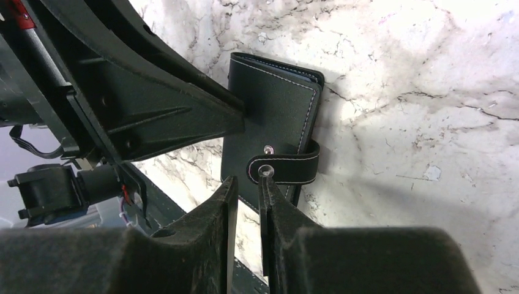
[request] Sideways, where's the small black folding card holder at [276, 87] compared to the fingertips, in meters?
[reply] Right 0.016 m
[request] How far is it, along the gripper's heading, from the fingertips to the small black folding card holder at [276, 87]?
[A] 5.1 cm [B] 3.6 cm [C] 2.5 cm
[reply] A
